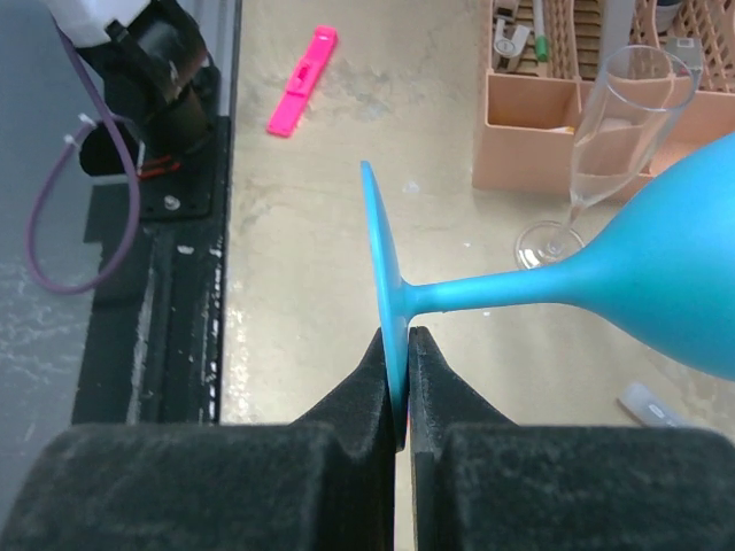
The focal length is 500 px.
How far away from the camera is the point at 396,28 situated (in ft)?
2.00

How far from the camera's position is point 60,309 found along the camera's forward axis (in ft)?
1.49

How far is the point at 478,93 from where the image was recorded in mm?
554

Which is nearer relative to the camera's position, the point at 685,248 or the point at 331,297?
the point at 685,248

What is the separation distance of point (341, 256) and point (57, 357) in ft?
0.83

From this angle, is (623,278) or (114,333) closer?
(623,278)

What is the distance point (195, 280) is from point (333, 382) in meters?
0.16

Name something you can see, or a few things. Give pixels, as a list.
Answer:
- clear flute (603,149)

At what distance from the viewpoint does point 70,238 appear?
48.8 centimetres

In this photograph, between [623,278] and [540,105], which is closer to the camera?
[623,278]

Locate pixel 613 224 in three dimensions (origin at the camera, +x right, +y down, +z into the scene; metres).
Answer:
(0.066, -0.014, 0.128)

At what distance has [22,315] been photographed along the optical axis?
0.46 m

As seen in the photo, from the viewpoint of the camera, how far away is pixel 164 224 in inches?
19.33

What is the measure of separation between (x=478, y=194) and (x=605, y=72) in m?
0.23

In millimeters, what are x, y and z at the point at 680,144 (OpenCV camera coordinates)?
(315, -133, 476)

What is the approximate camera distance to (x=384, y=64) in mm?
582

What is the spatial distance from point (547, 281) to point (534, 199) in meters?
0.39

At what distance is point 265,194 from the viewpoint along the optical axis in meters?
0.51
